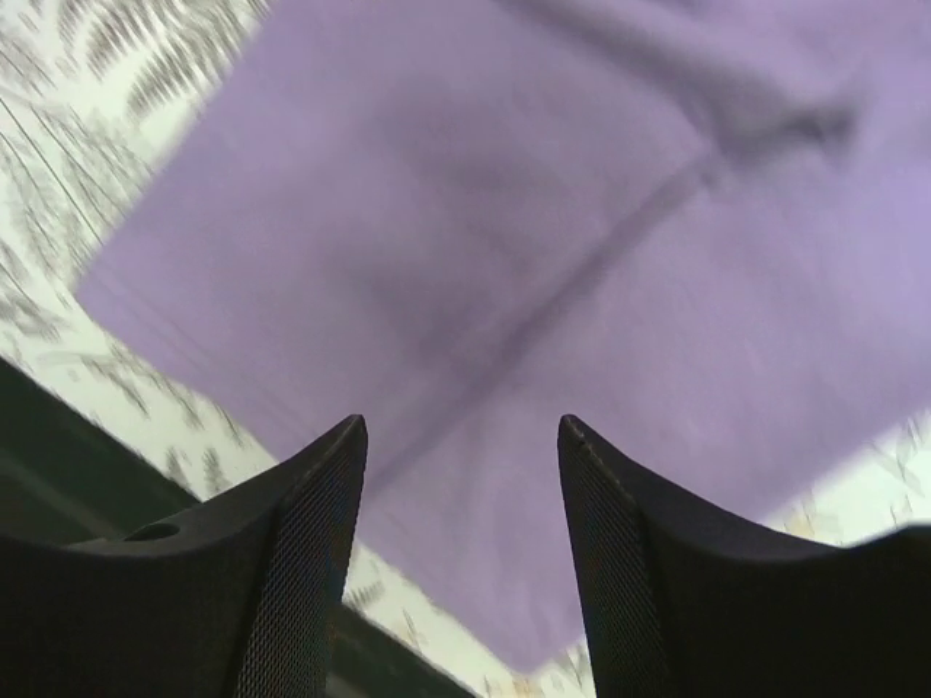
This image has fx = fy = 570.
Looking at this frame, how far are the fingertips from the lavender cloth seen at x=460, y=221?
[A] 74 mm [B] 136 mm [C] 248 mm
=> A
